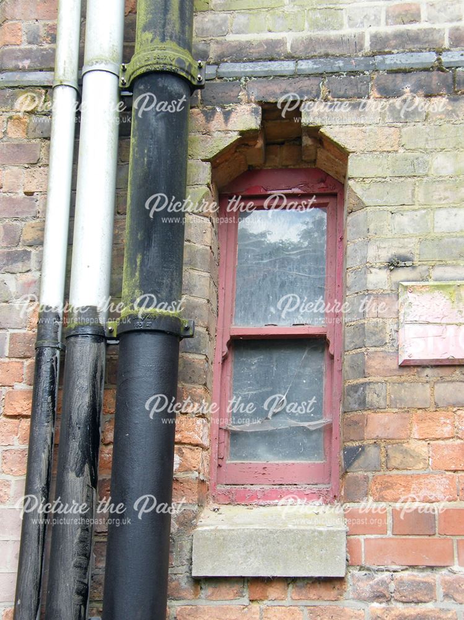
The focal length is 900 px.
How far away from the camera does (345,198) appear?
13.9ft

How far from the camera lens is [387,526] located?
3674 millimetres

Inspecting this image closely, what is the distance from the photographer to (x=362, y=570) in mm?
3637

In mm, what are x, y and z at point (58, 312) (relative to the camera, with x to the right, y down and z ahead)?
(-774, 12, 4004)

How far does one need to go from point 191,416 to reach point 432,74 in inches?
77.6

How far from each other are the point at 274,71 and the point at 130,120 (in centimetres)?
73

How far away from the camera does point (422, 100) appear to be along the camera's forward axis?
4219 mm

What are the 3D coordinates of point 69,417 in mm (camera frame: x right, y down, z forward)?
(-680, 451, 3760)

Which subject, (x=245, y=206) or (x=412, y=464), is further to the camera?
(x=245, y=206)

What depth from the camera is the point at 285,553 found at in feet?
12.0

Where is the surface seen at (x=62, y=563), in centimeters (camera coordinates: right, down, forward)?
(-67, 101, 357)

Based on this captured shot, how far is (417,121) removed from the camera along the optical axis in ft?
13.8

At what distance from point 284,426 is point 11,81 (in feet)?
7.09

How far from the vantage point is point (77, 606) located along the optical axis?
354 cm

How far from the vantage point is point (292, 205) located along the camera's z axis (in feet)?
14.6

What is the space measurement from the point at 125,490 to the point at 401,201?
178 cm

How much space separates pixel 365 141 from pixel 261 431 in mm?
1437

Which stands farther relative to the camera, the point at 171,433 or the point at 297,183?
the point at 297,183

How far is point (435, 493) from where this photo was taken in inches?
145

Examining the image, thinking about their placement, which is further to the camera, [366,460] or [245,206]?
[245,206]

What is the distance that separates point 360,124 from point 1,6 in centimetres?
195
